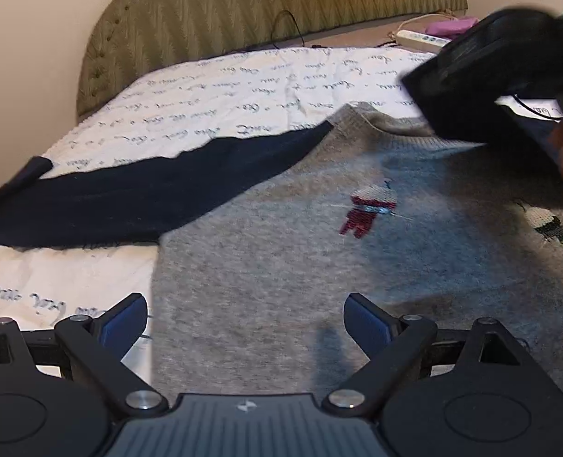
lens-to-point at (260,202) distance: 0.264 metres
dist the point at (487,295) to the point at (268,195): 0.176 metres
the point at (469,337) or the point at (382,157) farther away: the point at (382,157)
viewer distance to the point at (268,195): 0.270 metres
